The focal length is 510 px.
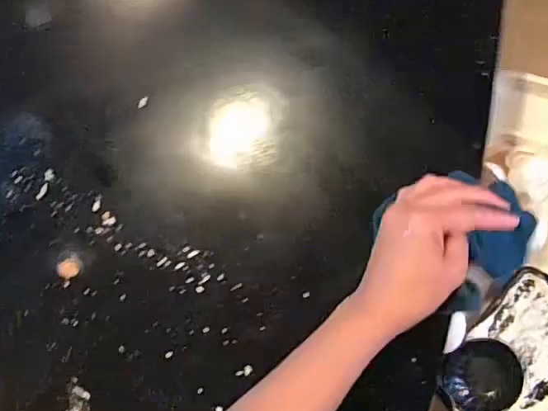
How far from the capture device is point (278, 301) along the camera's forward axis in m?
0.438

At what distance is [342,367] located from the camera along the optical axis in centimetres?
33.0

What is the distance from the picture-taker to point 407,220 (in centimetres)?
33.1

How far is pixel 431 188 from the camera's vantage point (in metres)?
0.351

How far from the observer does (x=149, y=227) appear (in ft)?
1.506

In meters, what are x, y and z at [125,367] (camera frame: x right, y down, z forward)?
(-0.153, 0.158, 0.479)

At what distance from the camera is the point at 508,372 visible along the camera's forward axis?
49.3cm

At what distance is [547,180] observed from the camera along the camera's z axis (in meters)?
0.469

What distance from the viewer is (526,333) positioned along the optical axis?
48.6cm

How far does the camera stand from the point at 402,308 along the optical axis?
0.334 meters
